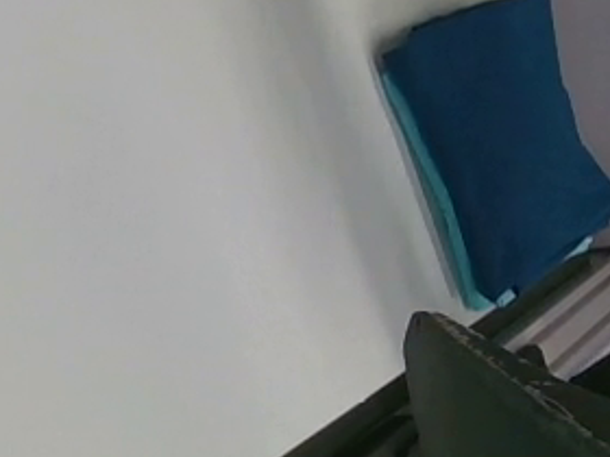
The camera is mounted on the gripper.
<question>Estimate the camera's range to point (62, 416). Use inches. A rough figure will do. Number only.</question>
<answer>17</answer>
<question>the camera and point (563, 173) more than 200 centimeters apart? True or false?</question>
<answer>False</answer>
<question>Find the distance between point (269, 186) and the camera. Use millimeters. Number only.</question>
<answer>564</answer>
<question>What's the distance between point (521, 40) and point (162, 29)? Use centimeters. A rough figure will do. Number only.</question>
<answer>36</answer>
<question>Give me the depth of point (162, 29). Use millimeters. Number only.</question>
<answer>518</answer>
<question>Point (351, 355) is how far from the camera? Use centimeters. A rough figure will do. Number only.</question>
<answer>60</answer>
